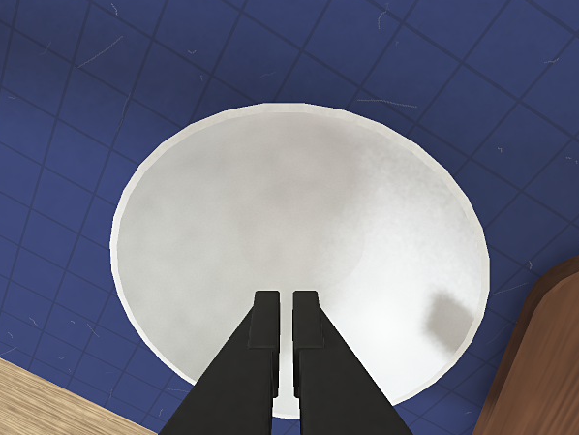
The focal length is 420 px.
the bowl @ (x=301, y=233) distance from viewpoint: 21 centimeters
the surface at (x=361, y=103) rearward offset from the surface at (x=341, y=359): 6 centimeters
the surface at (x=158, y=18) depth value: 18 centimeters
